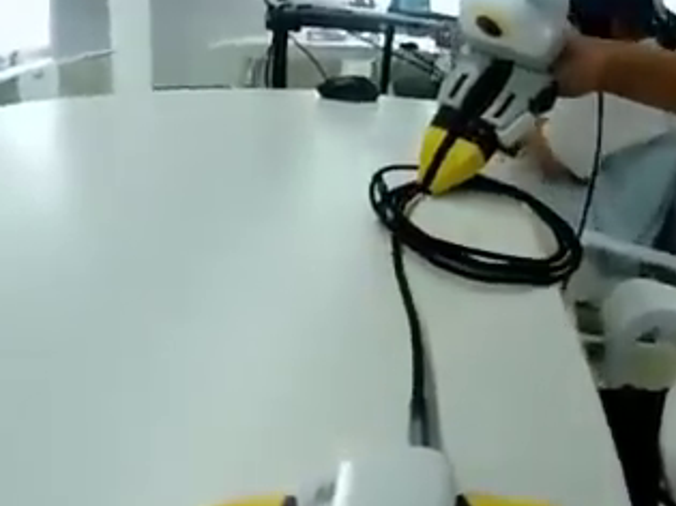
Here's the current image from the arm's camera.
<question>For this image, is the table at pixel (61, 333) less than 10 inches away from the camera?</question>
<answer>yes</answer>
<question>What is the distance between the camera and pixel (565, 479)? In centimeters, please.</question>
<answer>13.8 centimeters</answer>
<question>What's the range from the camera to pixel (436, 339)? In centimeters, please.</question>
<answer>20.9 centimeters</answer>
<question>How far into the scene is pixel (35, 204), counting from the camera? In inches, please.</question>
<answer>13.3 inches</answer>
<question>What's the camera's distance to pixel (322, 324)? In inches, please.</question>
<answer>8.5 inches</answer>
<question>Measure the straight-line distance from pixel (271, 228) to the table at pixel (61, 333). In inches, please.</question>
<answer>6.0 inches</answer>
